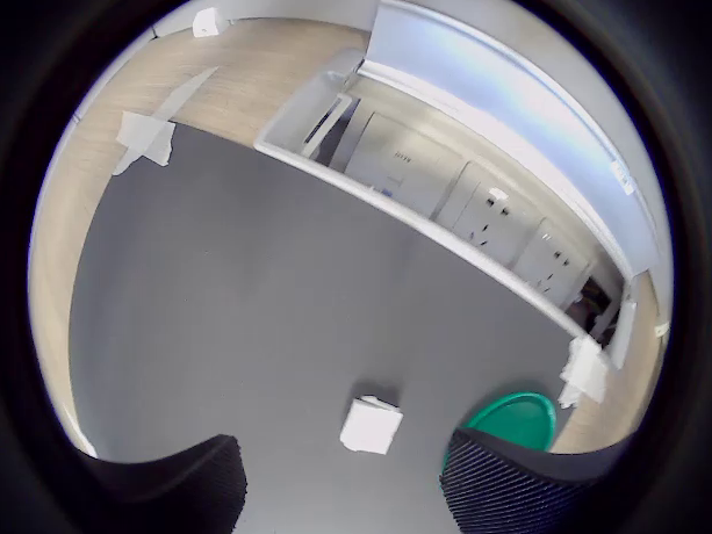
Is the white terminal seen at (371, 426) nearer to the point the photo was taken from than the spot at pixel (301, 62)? Yes
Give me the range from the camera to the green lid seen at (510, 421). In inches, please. 5.9 in
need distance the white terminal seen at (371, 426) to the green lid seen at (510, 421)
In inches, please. 3.4 in
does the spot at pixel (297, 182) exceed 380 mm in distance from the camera No
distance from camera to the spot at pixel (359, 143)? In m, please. 0.262 m
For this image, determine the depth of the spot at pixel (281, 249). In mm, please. 156 mm
